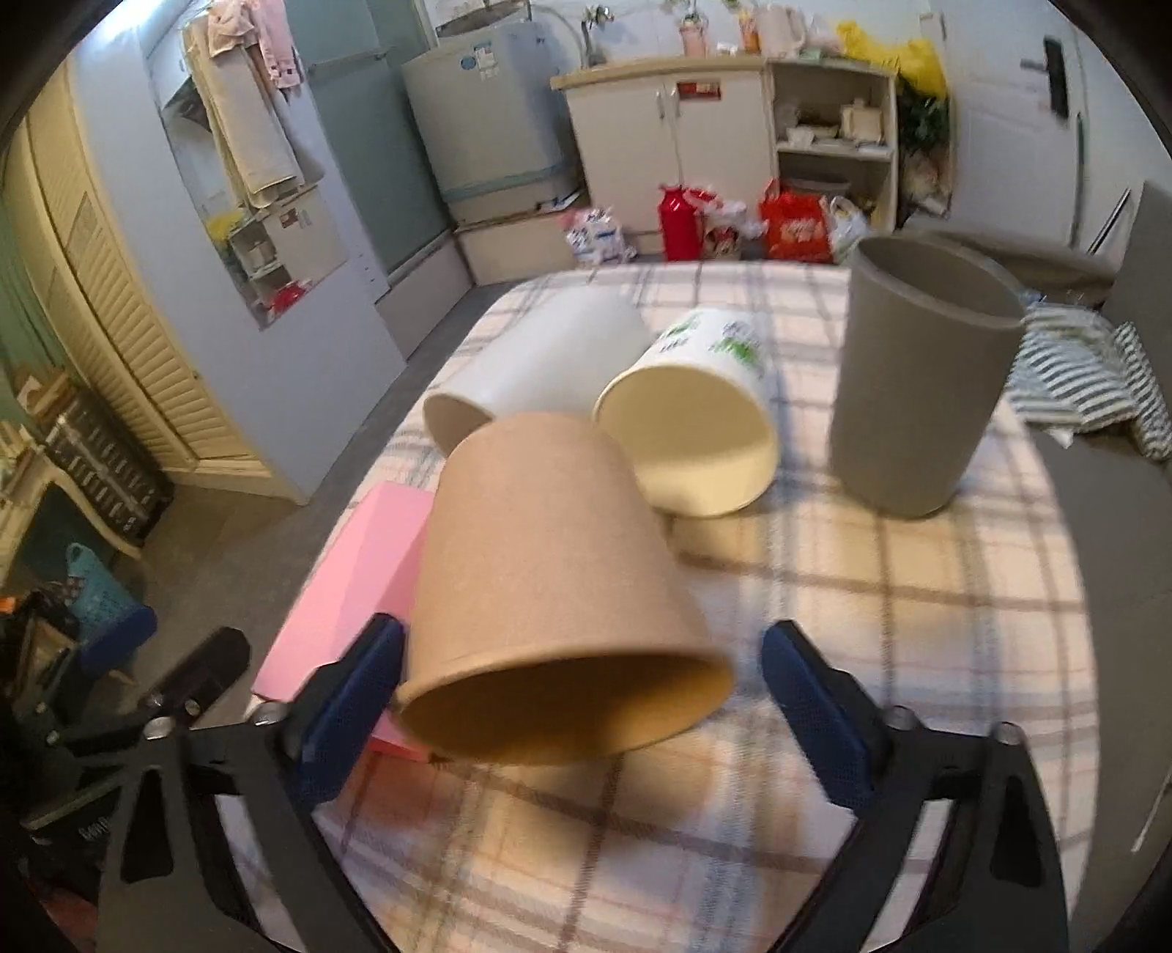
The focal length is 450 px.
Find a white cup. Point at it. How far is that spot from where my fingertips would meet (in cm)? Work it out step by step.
Where the fingertips would meet: at (591, 616), depth ≈ 12.9 cm
White cup: at (563, 352), depth ≈ 17.9 cm
Forward = object depth − fingertip depth = 17.9 − 12.9 = 5.0 cm
Right of the fingertips ≈ -1.1 cm
Down from the fingertips ≈ -9.4 cm
Distance = √(forward² + right² + down²) = √(5.0² + (-1.1)² + (-9.4)²) = 10.7 cm
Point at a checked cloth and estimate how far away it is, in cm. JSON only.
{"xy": [694, 841], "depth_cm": 10.8}
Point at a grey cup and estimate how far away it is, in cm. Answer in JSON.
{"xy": [934, 312], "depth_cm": 9.2}
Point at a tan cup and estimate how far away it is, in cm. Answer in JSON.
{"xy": [559, 640], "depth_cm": 7.7}
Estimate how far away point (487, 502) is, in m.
0.11
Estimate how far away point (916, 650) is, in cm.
12.6
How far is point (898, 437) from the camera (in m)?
0.13
